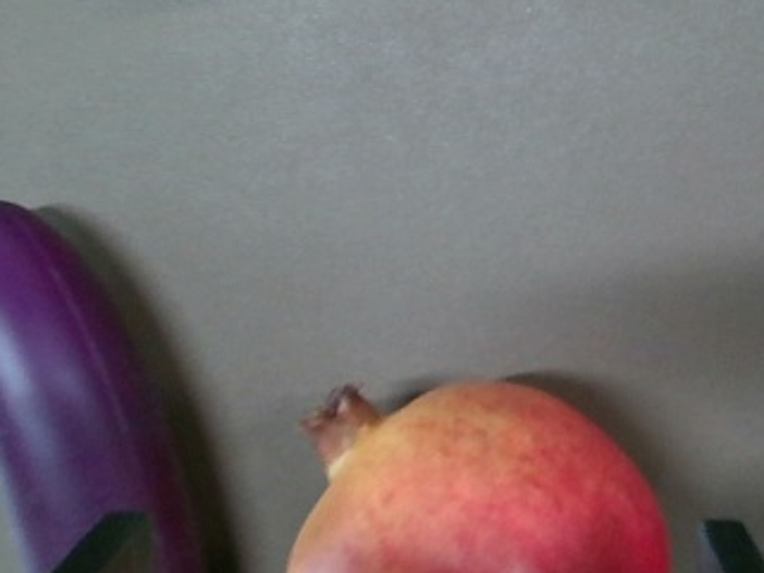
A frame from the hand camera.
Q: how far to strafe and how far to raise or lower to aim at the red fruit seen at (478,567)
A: Right: 0.8 centimetres, down: 0.5 centimetres.
